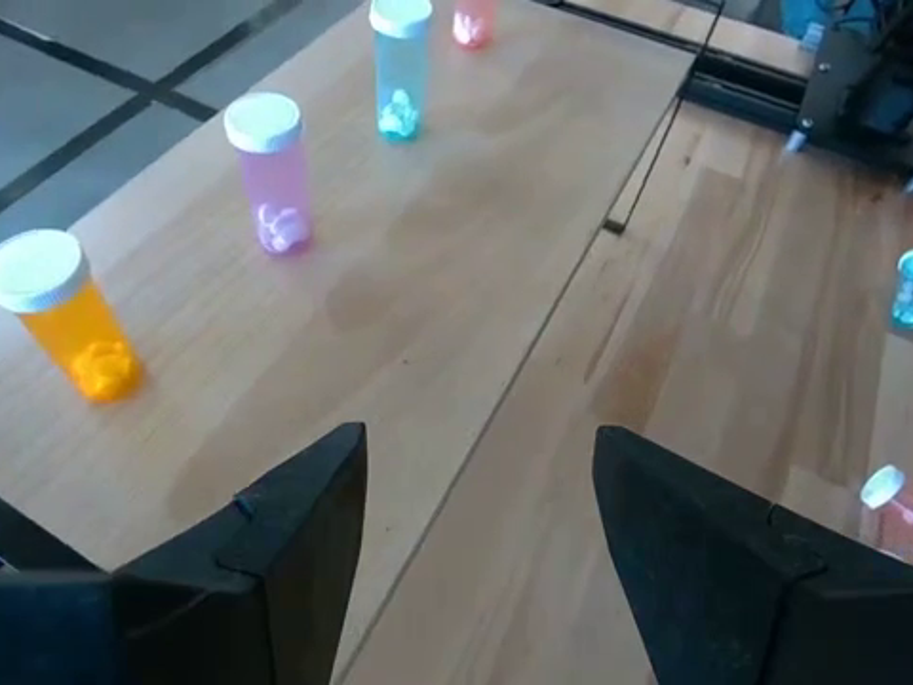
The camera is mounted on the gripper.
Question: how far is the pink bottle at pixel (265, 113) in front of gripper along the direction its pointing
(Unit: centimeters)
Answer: 13.4 cm

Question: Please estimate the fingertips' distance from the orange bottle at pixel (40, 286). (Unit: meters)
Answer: 0.137 m

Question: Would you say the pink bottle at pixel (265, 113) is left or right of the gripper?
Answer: left

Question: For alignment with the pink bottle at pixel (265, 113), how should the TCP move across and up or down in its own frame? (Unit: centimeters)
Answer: left: 7.0 cm; up: 5.9 cm

